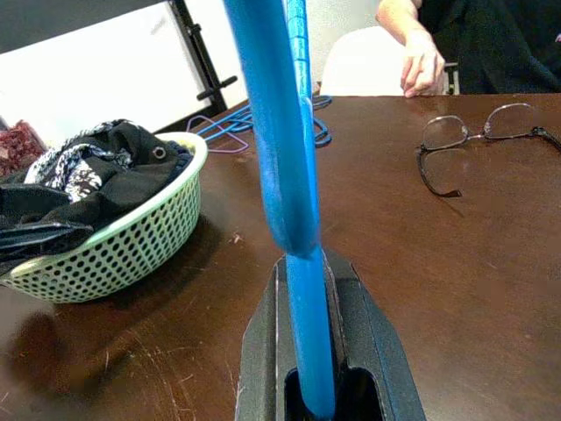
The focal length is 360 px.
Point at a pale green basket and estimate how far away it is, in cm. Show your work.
Location: (124, 252)
Edge pixels: (48, 300), (205, 158)
Apparent span = √((205 - 48)² + (300 - 158)²) = 212 px
Real span ≈ 20.5 cm
Distance from the camera = focal length · real span / apparent span = 360 · 20.5 / 212 = 34.8 cm
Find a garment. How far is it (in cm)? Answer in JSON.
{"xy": [519, 61], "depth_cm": 72.1}
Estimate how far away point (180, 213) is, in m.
0.374
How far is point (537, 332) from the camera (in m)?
0.213
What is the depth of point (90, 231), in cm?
29.1
